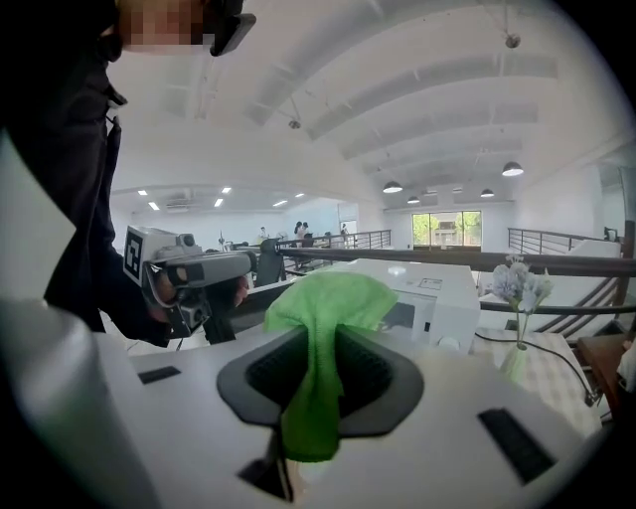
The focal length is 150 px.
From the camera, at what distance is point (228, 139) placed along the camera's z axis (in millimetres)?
2177

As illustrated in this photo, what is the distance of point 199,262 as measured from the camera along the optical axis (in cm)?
12.2

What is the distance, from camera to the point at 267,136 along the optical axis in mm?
2638

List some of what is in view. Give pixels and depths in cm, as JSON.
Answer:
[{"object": "green cloth", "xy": [328, 297], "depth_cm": 10.9}]

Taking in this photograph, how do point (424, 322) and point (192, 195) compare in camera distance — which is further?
point (192, 195)

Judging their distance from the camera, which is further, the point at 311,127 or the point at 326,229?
the point at 326,229

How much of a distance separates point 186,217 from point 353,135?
5.024 m

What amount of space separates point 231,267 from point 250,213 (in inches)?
200.38

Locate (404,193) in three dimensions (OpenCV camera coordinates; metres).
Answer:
(3.443, -2.351, 5.359)

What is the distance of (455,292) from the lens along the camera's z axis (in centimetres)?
23.0

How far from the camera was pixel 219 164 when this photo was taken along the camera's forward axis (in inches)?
87.09

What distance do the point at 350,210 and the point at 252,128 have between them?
392.6cm

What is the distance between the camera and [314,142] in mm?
3354

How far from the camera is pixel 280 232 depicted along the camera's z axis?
5346mm

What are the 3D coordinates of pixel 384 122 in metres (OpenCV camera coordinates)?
(1.462, -2.913, 2.625)

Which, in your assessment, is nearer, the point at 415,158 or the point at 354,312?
the point at 354,312

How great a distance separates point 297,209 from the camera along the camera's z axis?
5283mm

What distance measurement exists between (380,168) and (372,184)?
30.59 inches
